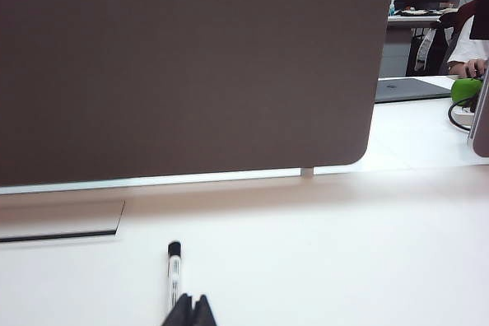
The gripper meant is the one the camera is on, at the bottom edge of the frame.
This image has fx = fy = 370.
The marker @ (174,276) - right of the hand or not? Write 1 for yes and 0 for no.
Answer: 0
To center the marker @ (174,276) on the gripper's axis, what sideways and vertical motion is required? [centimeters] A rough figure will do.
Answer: left 6, then down 26
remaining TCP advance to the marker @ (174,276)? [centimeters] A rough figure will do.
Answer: 25
